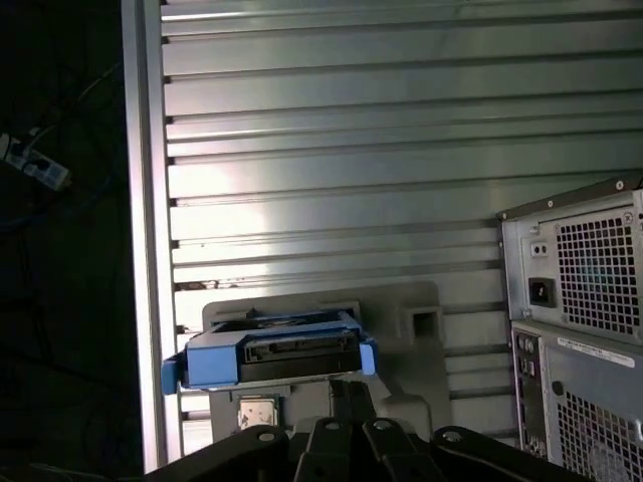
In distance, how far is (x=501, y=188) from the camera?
38.2cm

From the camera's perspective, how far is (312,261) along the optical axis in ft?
1.23

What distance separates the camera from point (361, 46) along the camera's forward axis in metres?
0.39

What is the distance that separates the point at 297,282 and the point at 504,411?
9.02 inches

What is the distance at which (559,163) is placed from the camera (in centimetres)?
38.5

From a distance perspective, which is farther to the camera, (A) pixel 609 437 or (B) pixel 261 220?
(B) pixel 261 220

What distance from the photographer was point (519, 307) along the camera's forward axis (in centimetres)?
36.2

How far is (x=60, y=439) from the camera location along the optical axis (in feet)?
3.84

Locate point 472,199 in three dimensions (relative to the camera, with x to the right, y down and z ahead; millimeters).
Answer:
(145, -45, 381)

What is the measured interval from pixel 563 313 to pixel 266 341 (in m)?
0.24

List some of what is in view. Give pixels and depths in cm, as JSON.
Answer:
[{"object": "disk", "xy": [301, 356], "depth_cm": 21.6}]

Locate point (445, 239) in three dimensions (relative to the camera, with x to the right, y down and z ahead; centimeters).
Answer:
(11.8, -0.6, 37.8)

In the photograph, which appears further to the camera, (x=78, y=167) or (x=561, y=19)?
(x=78, y=167)

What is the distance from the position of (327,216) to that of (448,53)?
0.20 metres

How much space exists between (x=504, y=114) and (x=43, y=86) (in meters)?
1.37

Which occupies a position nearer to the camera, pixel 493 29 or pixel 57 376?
pixel 493 29

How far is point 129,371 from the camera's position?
1180mm

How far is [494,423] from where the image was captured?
1.213ft
